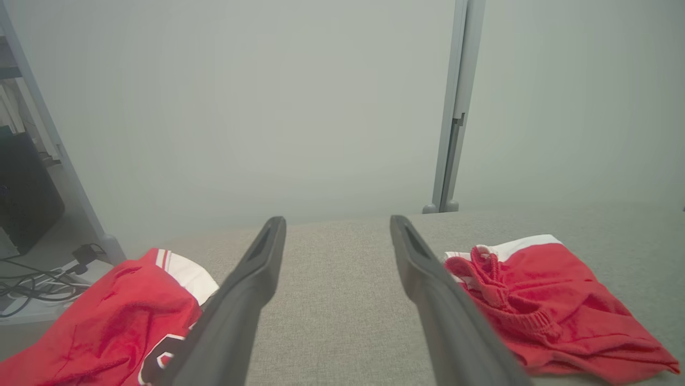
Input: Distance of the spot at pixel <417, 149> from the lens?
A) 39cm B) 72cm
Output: B
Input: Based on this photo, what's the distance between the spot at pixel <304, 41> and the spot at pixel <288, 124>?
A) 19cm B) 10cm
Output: A
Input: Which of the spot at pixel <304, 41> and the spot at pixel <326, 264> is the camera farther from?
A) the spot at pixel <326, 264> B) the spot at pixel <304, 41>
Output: B
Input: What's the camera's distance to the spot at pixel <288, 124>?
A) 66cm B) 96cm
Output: A
